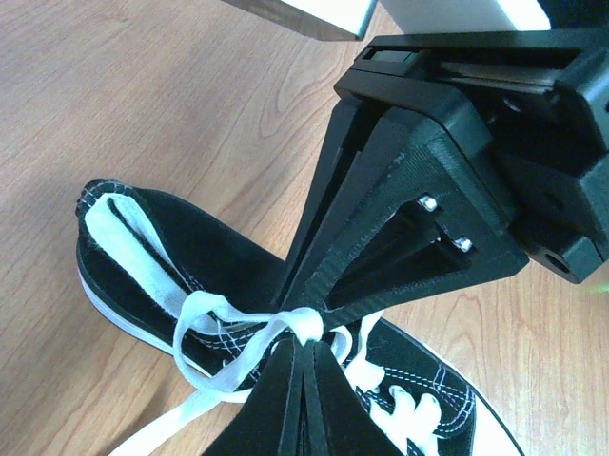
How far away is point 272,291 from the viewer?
17.5cm

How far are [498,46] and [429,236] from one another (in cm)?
6.6

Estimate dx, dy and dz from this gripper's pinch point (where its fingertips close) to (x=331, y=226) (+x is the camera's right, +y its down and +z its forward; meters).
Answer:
(0.008, -0.035, 0.015)

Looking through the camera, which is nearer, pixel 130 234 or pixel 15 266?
pixel 130 234

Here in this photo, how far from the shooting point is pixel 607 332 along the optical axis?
0.292 m

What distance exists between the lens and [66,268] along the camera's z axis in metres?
0.177

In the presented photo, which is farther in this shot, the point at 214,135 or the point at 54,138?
the point at 214,135

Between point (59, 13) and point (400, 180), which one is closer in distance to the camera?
point (400, 180)

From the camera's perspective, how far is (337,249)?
0.361 ft

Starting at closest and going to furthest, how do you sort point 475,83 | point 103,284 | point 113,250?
point 475,83 < point 113,250 < point 103,284

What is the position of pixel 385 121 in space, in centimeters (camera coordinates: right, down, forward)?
(2.2, -2.9, 9.8)

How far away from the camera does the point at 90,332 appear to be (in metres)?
0.171

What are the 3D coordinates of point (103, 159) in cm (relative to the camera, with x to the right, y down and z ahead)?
(-10.9, -3.9, 20.4)

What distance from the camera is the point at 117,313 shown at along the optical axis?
6.10 inches

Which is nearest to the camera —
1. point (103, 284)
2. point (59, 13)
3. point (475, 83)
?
point (475, 83)

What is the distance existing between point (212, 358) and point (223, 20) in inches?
9.56

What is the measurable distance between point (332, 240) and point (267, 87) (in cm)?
19.2

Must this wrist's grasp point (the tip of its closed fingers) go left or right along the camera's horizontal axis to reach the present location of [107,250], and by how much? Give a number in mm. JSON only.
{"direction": "left", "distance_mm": 69}

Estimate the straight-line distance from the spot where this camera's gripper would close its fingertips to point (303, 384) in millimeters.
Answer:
20

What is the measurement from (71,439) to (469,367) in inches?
8.61

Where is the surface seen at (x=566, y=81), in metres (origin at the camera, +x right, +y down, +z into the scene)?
(0.048, -0.027, 0.067)

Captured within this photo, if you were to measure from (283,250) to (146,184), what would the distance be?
86 millimetres

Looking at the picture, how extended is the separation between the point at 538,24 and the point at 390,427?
0.147 metres

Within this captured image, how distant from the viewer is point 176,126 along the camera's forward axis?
0.747ft

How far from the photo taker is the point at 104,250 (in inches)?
5.14

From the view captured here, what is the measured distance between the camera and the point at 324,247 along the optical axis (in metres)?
0.112

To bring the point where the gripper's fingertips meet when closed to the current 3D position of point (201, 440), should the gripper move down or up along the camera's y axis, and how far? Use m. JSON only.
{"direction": "down", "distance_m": 0.063}
